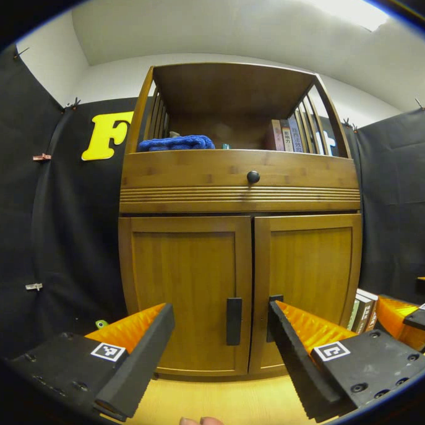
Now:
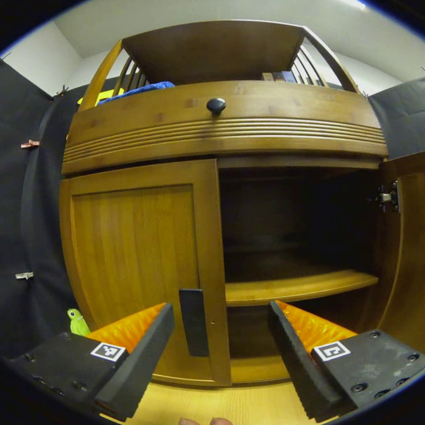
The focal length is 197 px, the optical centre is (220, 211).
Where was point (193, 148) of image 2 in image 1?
[236, 207]
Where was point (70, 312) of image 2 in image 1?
[99, 323]
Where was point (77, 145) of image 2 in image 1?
[134, 189]
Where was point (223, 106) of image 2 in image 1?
[257, 177]
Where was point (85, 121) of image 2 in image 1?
[140, 167]
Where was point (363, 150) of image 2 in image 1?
[343, 207]
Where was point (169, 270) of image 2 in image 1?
[214, 287]
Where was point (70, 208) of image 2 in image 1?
[131, 241]
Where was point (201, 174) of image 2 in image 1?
[241, 225]
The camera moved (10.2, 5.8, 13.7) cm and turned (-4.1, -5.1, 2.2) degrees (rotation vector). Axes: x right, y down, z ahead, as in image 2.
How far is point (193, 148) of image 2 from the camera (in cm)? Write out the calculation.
Same point in image 1: (236, 207)
Lens distortion: too large to triangulate
Depth by eye ≈ 25.5 cm
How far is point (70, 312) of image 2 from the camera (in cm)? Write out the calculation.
Same point in image 1: (99, 323)
Lens distortion: too large to triangulate
Depth by eye ≈ 38.4 cm
